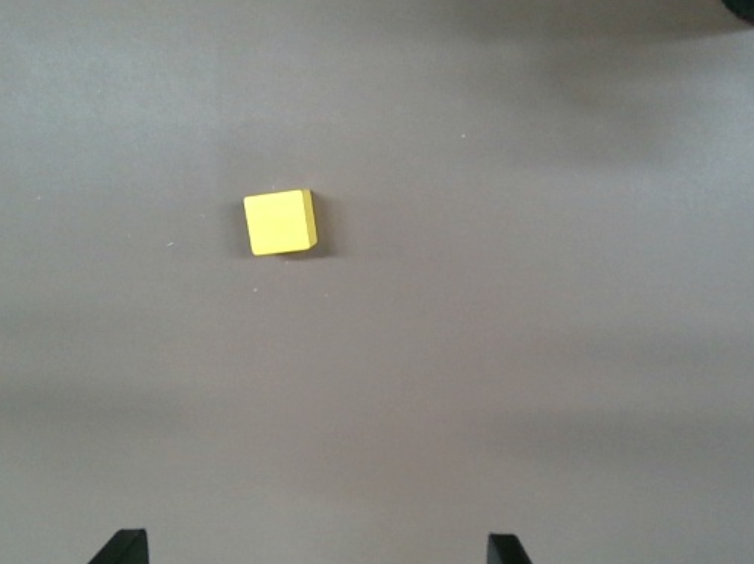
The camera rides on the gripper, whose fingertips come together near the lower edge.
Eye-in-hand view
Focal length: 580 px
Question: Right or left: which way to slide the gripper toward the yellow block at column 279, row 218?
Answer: left

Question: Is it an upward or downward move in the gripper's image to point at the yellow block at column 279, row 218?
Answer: up

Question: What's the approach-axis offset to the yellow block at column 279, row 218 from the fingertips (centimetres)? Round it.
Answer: 33

